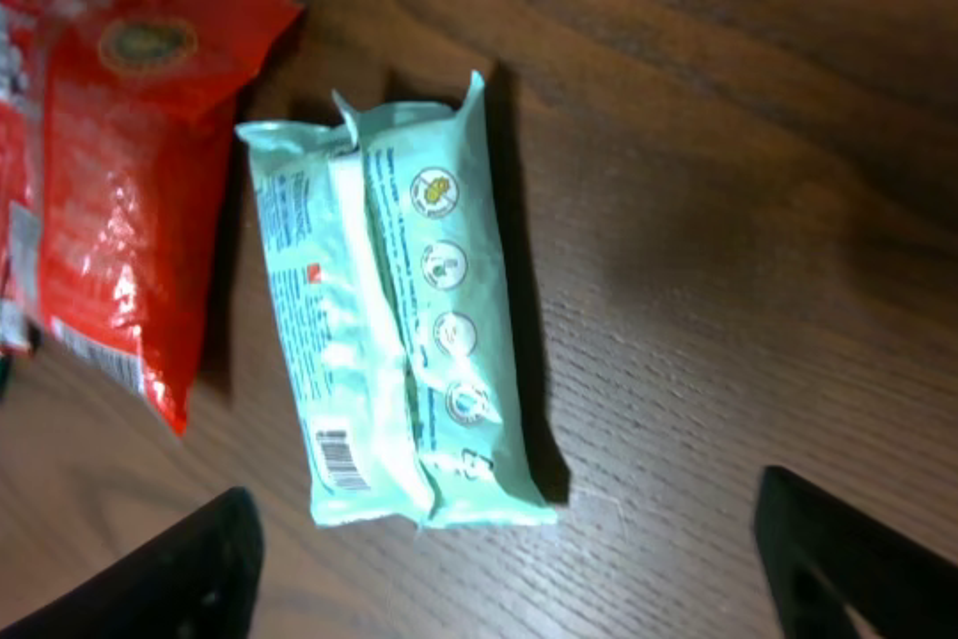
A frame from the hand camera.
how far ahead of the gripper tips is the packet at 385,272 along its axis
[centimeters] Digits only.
7.7
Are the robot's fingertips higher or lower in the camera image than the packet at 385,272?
Lower.
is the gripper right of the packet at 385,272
Yes.
